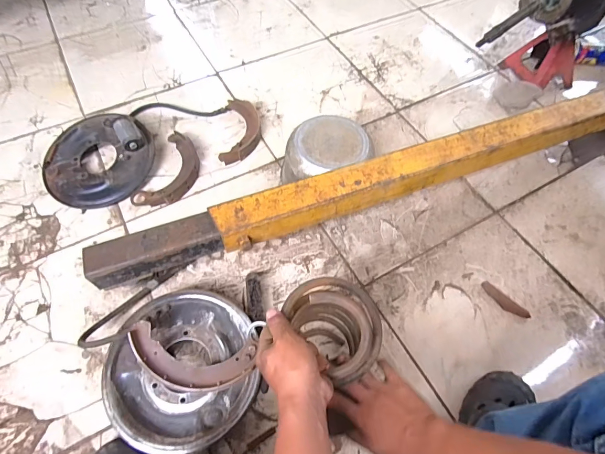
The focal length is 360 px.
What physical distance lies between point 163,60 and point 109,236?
0.63 m

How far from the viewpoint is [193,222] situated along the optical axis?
2.194ft

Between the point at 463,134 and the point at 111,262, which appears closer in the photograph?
the point at 111,262

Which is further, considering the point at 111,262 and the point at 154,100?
the point at 154,100

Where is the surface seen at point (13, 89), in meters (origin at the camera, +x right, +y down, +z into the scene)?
(-0.830, -0.395, 1.041)

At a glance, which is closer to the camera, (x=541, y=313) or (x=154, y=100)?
(x=541, y=313)

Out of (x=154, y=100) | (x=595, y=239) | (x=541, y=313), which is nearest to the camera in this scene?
(x=541, y=313)

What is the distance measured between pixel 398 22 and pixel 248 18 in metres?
0.52

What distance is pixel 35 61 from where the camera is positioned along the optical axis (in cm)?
111.6

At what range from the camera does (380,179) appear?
2.384 ft

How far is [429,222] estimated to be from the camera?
87.7cm

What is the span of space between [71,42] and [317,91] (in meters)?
0.80

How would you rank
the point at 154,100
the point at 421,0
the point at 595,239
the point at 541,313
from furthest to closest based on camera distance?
the point at 421,0 → the point at 154,100 → the point at 595,239 → the point at 541,313

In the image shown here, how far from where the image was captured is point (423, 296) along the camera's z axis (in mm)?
778

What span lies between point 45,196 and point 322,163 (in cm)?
66.7

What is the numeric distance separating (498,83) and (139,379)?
120.9 centimetres

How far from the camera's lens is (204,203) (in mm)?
875

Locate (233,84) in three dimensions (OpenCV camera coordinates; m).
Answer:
(-0.209, -0.430, 1.092)

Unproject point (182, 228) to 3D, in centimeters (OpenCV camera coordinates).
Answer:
(-21.9, 0.3, 66.3)

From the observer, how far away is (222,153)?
0.93 m

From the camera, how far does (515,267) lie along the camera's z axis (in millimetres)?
820

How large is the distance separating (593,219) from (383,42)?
81.4 cm

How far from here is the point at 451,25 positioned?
1278mm
